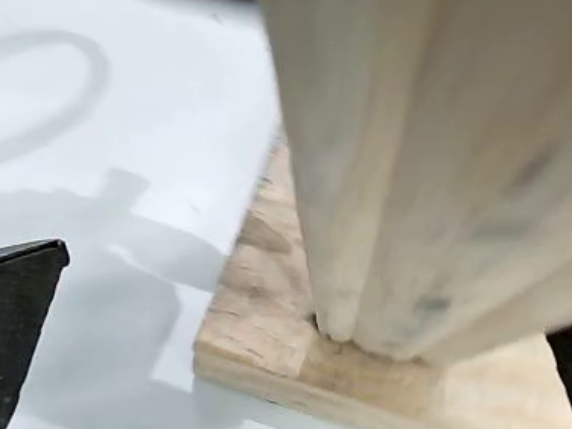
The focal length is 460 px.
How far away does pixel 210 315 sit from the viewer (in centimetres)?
11.2

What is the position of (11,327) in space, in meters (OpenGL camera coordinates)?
(-0.048, -0.020, -0.081)

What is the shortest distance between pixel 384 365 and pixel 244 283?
0.135 ft

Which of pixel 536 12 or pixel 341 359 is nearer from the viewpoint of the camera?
pixel 536 12

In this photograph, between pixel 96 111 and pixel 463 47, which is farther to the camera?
pixel 96 111

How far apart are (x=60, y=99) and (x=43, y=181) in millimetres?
41

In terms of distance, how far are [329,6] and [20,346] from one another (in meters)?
0.080

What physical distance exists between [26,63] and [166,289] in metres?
0.123

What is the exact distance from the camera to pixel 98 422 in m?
0.128

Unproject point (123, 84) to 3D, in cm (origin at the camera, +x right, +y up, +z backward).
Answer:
(-6.8, 5.5, -19.8)

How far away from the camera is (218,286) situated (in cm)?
11.7

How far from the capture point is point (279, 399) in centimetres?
12.7

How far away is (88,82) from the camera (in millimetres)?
196

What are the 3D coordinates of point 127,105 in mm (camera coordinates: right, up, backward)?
(-65, 44, -192)

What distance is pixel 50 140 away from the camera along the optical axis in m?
0.178

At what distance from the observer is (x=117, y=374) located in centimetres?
13.5

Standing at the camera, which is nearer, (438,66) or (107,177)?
(438,66)

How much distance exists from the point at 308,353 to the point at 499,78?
8.7cm

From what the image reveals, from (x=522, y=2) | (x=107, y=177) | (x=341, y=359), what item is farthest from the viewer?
(x=107, y=177)

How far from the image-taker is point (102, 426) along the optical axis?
12.8 cm

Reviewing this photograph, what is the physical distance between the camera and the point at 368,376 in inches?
4.50

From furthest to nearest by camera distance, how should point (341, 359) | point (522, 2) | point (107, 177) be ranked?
1. point (107, 177)
2. point (341, 359)
3. point (522, 2)

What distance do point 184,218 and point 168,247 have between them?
13 millimetres
